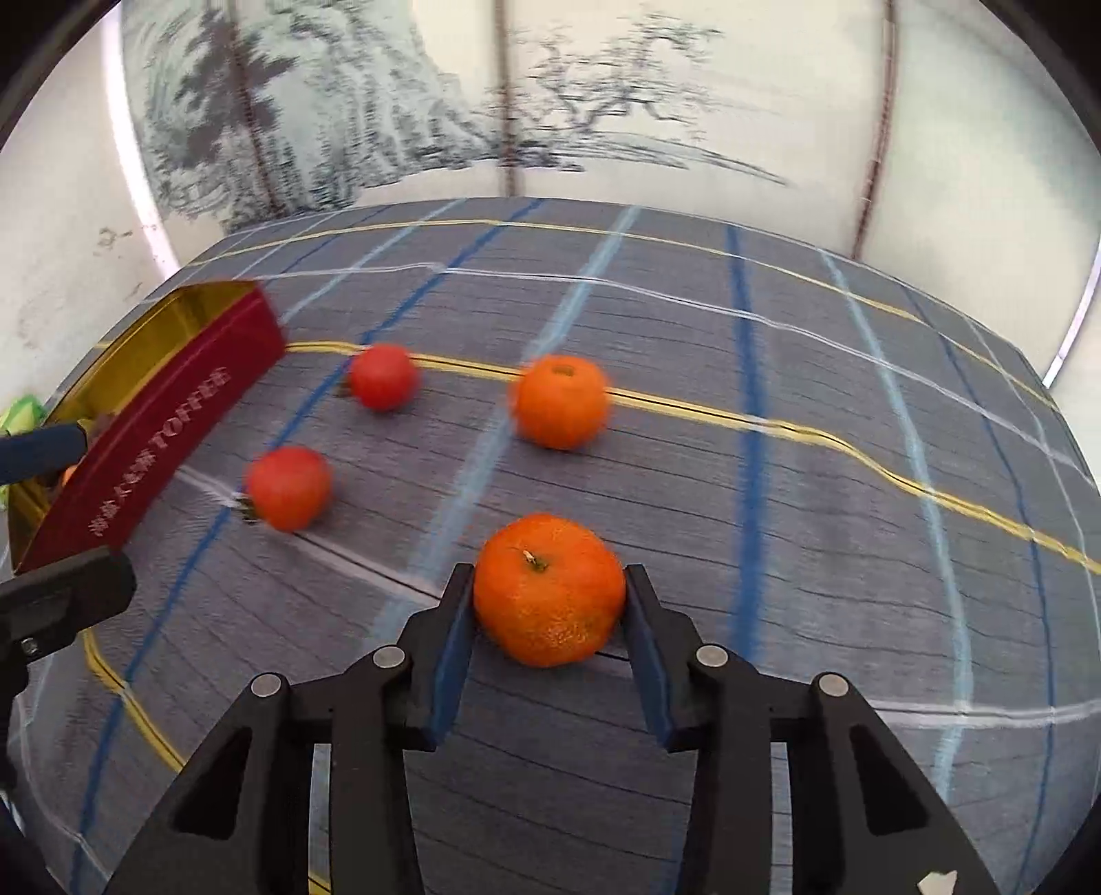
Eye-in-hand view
What width must the gripper clear to close on the tangerine?
Answer: About 40 mm.
